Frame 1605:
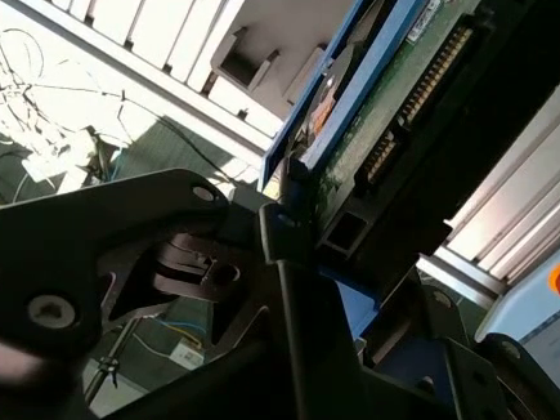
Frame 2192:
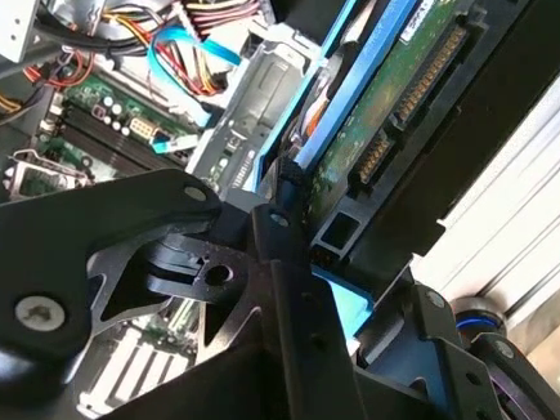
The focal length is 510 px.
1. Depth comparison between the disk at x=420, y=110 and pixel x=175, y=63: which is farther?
pixel x=175, y=63
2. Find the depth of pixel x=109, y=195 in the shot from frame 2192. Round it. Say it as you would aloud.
ten centimetres
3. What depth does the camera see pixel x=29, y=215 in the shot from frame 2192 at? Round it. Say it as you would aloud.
eight centimetres
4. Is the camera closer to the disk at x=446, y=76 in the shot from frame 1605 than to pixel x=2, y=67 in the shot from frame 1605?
yes
